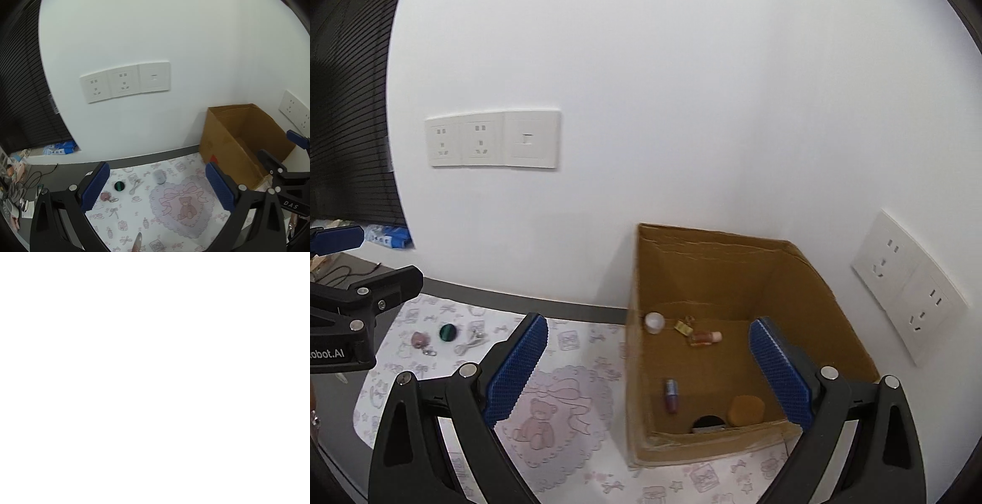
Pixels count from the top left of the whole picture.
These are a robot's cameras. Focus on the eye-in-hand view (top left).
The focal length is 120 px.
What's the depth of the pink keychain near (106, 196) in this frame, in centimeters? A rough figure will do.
35 cm or so.
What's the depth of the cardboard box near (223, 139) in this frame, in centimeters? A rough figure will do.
31 cm or so.
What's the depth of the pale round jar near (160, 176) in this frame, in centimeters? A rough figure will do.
42 cm or so.
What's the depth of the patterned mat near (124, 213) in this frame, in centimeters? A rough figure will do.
32 cm or so.
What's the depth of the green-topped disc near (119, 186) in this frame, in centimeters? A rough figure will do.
39 cm or so.
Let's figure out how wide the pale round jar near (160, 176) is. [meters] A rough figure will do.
Around 0.05 m across.
